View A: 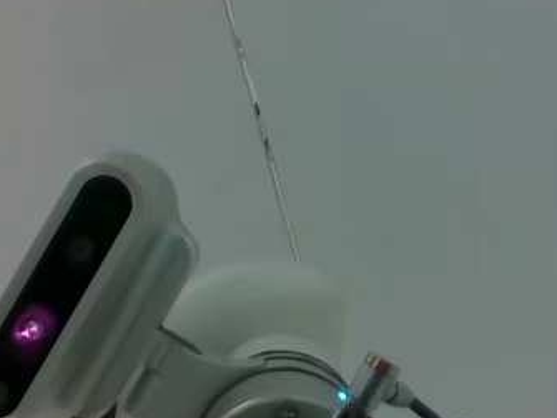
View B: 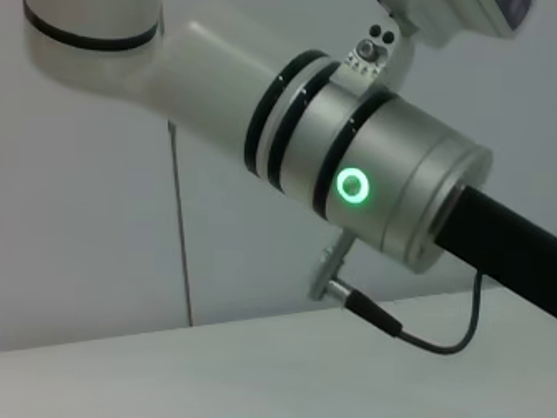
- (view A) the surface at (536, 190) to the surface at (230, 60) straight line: 9.7 inches
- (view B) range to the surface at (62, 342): 32.6 inches
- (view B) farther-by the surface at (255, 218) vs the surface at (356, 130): 17.3 inches
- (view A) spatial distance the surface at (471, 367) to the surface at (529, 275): 3.3 inches
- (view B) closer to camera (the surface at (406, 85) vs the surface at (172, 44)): The surface at (172, 44)
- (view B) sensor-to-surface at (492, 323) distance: 31.4 inches
